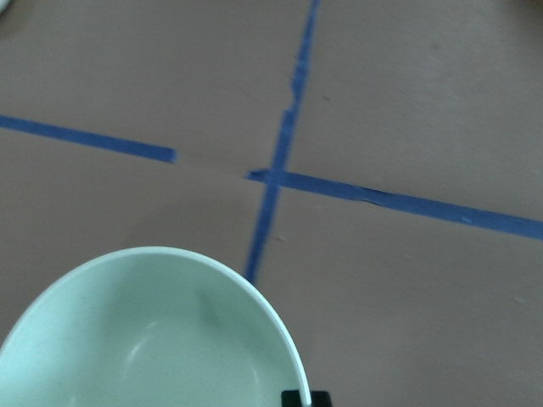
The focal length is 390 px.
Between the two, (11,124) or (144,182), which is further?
(11,124)

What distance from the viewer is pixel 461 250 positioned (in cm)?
22.0

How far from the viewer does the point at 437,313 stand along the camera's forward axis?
0.215 meters

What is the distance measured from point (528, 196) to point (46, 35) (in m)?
0.366

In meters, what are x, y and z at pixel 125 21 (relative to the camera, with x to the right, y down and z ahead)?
(-0.114, -0.140, 0.304)

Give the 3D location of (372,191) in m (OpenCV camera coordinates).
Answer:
(0.060, -0.007, 0.237)

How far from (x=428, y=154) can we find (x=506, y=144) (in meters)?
0.044

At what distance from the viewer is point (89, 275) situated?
0.177 metres

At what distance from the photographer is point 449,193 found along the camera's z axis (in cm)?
22.7

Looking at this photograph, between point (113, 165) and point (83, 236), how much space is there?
0.173ft

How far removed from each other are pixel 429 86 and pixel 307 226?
0.116 metres

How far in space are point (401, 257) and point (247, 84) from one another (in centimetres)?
15.2

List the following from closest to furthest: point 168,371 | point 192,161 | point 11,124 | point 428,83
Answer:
point 168,371 → point 428,83 → point 192,161 → point 11,124

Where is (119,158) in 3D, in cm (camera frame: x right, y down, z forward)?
(-10.9, -3.1, 27.9)

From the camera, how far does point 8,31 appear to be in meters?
0.327

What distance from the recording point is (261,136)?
259 millimetres

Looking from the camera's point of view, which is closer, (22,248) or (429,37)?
(429,37)

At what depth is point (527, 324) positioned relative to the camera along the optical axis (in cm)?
20.5

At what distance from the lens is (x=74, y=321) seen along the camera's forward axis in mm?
185

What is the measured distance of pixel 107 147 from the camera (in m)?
0.282

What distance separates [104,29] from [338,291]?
0.264 metres

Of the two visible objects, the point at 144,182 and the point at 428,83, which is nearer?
the point at 428,83

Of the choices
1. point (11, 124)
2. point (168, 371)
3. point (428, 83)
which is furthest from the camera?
point (11, 124)
